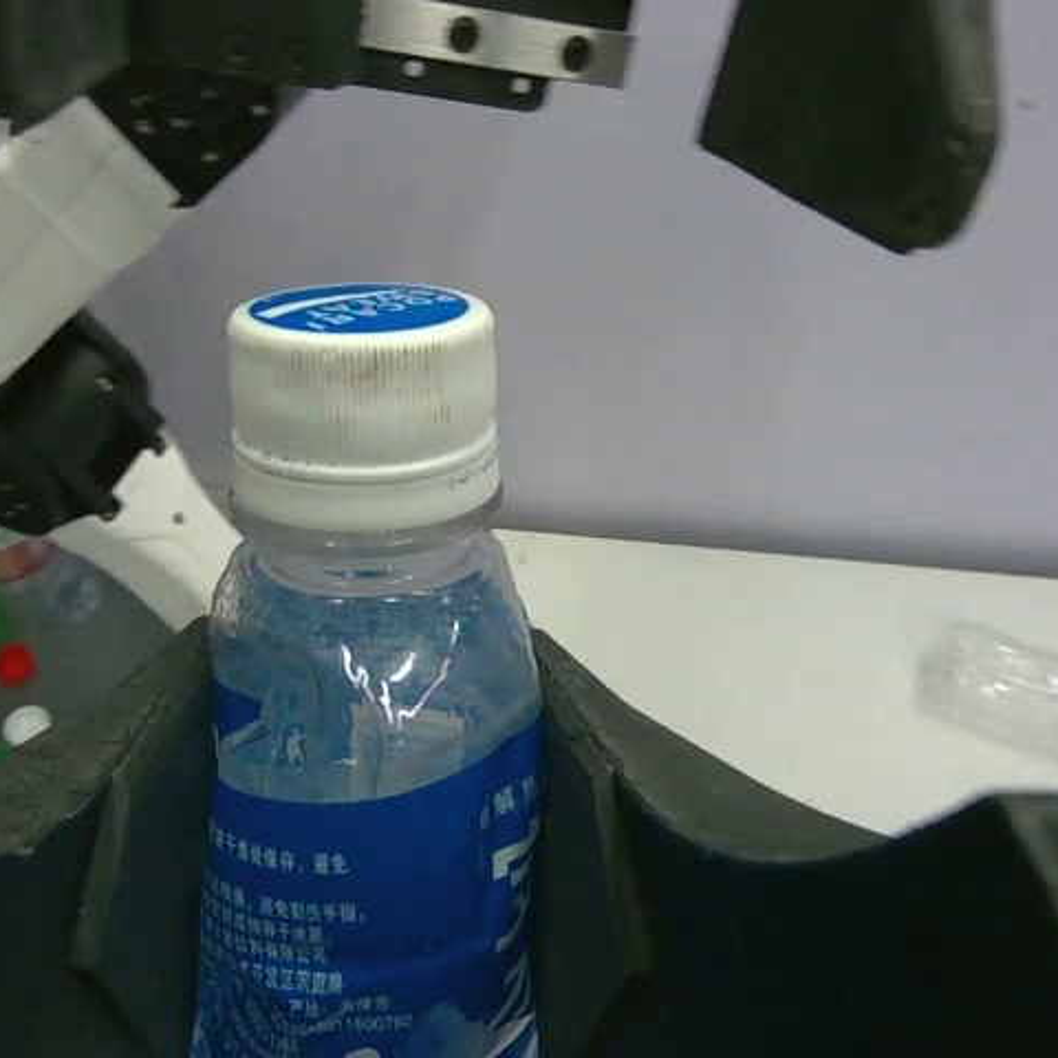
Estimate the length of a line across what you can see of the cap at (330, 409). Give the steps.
Real span ≈ 2.7 cm
Edge pixels: (235, 413), (495, 403)
Apparent span = √((495 − 235)² + (413 − 403)²) = 260 px
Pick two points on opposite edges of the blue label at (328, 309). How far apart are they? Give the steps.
Real span ≈ 2.4 cm
Edge pixels: (250, 309), (468, 309)
Apparent span = 468 − 250 = 218 px
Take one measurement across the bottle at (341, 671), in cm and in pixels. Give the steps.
Real span ≈ 3.7 cm
Edge pixels: (211, 669), (535, 676)
Apparent span = √((535 − 211)² + (676 − 669)²) = 324 px
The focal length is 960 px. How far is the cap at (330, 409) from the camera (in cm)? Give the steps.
Distance from the camera = focal length × real span ÷ apparent span = 960 × 2.7 ÷ 260 = 10.0 cm
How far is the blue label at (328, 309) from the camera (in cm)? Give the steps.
Distance from the camera = focal length × real span ÷ apparent span = 960 × 2.4 ÷ 218 = 10.6 cm
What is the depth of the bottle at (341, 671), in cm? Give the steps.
Distance from the camera = focal length × real span ÷ apparent span = 960 × 3.7 ÷ 324 = 11.0 cm
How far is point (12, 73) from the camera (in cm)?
9.0
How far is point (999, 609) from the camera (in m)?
0.771
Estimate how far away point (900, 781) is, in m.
0.680
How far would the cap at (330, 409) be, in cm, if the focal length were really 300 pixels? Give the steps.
Distance from the camera = focal length × real span ÷ apparent span = 300 × 2.7 ÷ 260 = 3.1 cm
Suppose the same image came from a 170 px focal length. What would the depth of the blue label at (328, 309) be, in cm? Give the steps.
Distance from the camera = focal length × real span ÷ apparent span = 170 × 2.4 ÷ 218 = 1.9 cm
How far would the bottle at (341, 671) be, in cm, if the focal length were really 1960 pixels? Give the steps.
Distance from the camera = focal length × real span ÷ apparent span = 1960 × 3.7 ÷ 324 = 22.4 cm
